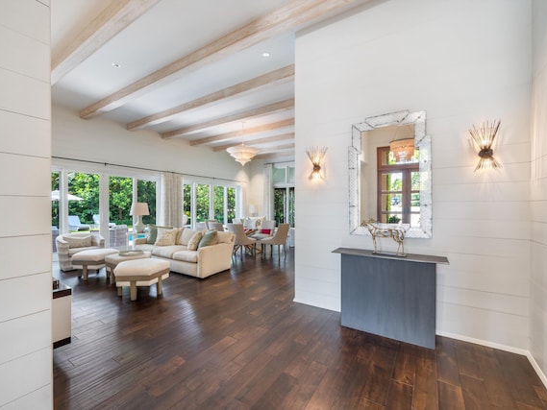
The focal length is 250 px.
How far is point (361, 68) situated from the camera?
9.96 ft

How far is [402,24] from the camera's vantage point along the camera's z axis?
9.17ft

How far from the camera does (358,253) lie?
2.81 m

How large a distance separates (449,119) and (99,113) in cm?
626

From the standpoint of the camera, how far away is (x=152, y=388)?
1790 millimetres

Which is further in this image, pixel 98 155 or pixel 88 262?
pixel 98 155

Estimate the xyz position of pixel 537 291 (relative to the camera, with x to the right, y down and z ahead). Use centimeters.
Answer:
(219, 72, 214)

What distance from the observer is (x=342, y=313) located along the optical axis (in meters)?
2.83

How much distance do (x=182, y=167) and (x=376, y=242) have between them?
667 centimetres

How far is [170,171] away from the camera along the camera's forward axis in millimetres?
7514

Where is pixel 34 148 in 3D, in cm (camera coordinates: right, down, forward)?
(-118, -28, 118)

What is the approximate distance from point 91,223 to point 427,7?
24.1 feet

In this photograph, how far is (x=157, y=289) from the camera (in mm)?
3704

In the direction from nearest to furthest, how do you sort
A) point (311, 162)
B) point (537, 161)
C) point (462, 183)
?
point (537, 161), point (462, 183), point (311, 162)

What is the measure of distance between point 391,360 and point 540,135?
7.39 feet

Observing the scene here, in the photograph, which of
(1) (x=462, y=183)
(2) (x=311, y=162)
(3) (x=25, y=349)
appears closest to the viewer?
(3) (x=25, y=349)

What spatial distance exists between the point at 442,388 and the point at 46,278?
8.82ft

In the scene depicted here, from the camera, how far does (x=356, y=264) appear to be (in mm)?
2800

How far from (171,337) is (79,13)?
3798mm

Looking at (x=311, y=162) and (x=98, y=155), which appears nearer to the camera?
(x=311, y=162)

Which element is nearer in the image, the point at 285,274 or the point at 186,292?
the point at 186,292

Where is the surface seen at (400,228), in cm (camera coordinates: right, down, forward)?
(141, 26, 281)

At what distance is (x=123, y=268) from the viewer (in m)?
3.45
